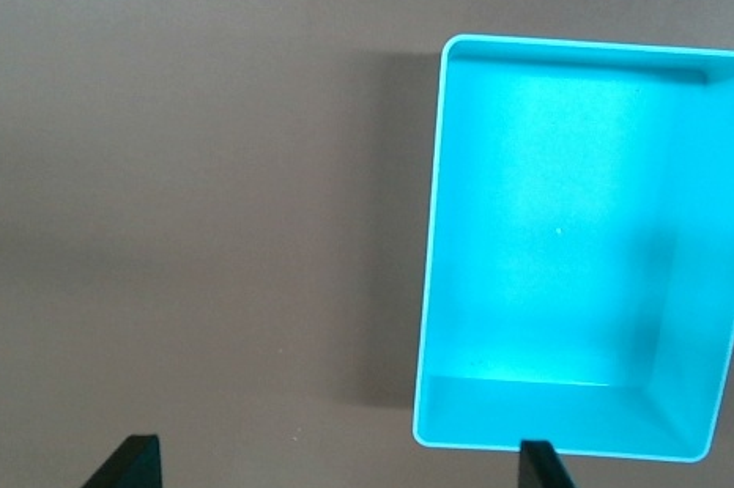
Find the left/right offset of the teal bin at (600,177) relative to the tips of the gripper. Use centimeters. With respect to the gripper tips, the lateral displacement of the teal bin at (600,177) is 20.2 cm right.
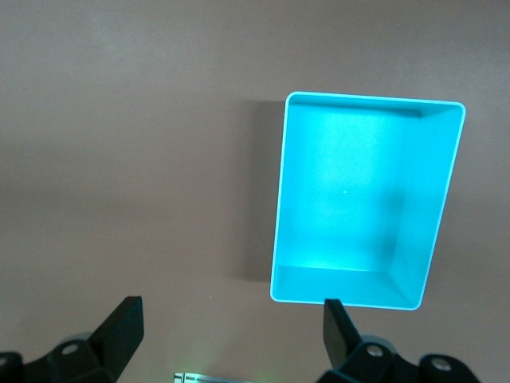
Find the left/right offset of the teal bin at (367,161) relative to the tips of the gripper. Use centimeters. With respect to the gripper tips, the lateral displacement of the teal bin at (367,161) is 20.4 cm right.
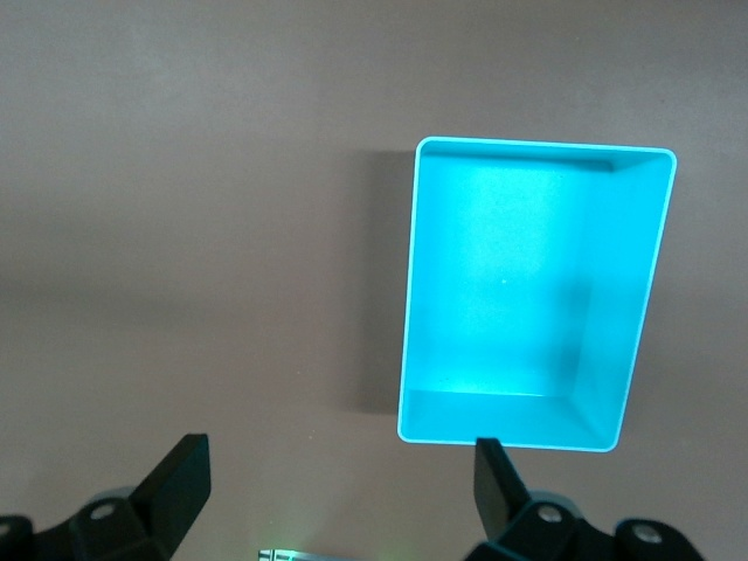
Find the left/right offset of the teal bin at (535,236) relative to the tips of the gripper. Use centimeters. With respect to the gripper tips, the lateral displacement of the teal bin at (535,236) is 20.2 cm right.
